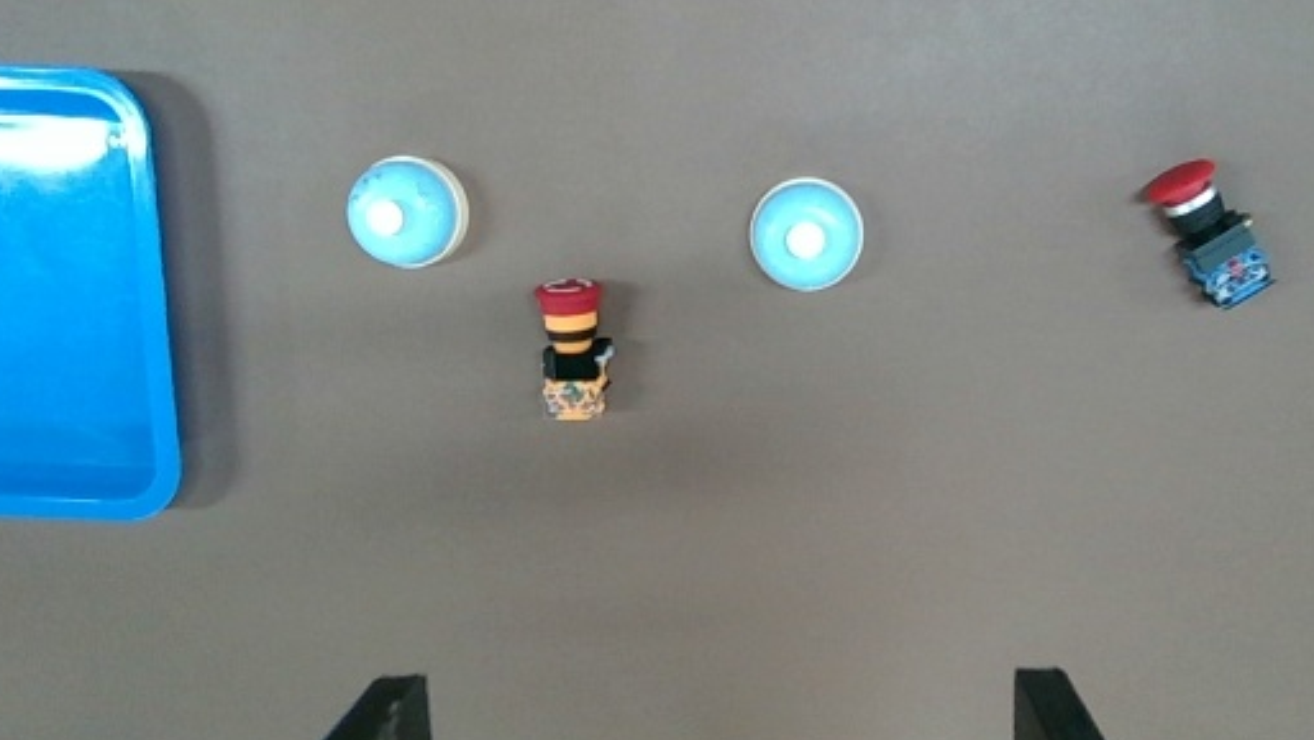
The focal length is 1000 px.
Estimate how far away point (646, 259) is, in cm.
57.8
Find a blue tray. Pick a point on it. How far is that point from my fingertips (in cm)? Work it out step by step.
Where the fingertips would meet: at (721, 690), depth ~ 16.4 cm
Blue tray: at (67, 349), depth ~ 59.8 cm
Ahead = object depth - fingertip depth = 59.8 - 16.4 = 43.4 cm
Right of the fingertips ~ -42.7 cm
Down from the fingertips ~ -4.7 cm
Straight-line distance = sqrt(ahead**2 + right**2 + down**2) = sqrt(43.4**2 + (-42.7)**2 + (-4.7)**2) = 61.1 cm
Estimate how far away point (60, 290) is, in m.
0.590
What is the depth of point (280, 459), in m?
0.610
